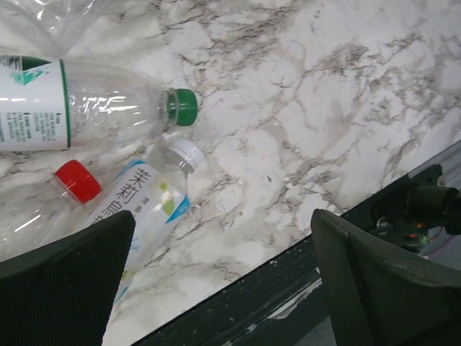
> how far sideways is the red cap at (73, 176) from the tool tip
For the red cap at (73, 176): 10.9 centimetres left.
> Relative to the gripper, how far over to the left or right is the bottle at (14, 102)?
12.5 centimetres left, approximately.
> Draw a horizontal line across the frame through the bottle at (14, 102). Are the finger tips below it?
Yes.
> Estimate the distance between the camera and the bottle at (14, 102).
I'd say 18.4 centimetres.
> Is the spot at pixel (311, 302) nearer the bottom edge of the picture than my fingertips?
Yes.
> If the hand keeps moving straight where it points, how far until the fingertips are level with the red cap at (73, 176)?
6.2 centimetres or so.
